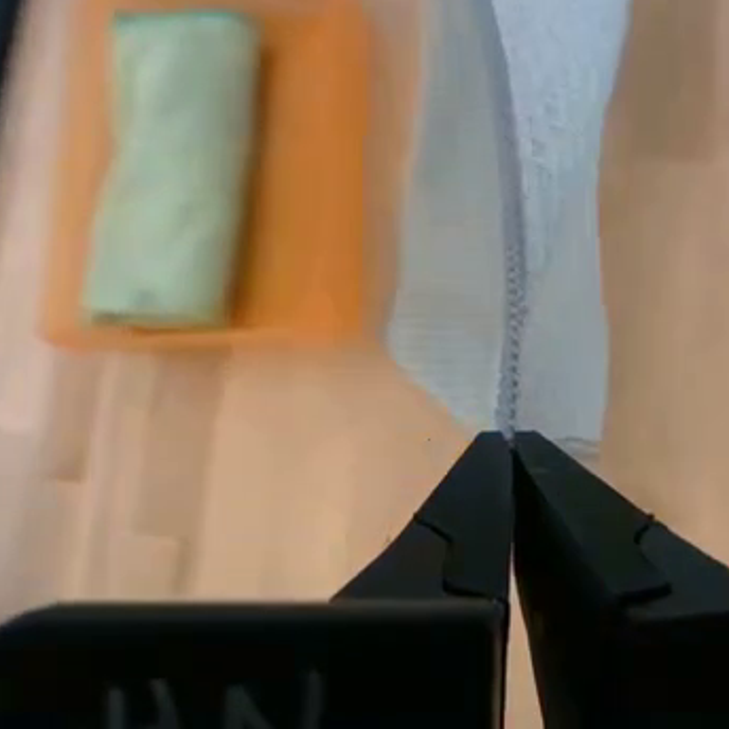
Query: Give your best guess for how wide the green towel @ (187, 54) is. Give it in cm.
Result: roughly 8.7 centimetres
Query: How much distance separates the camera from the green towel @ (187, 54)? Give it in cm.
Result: roughly 43.7 centimetres
